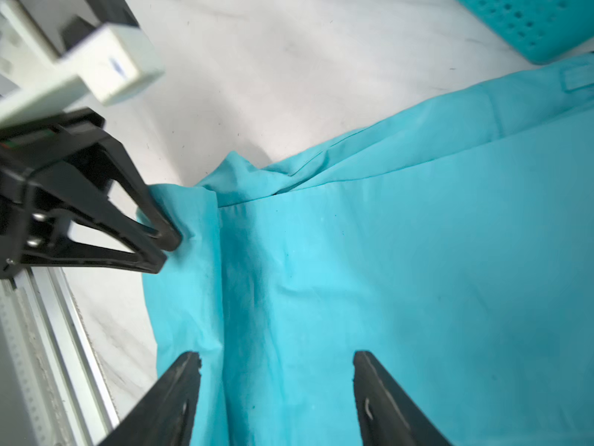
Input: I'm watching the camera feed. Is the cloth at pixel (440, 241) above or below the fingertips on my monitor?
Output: above
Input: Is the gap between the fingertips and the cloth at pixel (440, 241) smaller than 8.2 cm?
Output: no
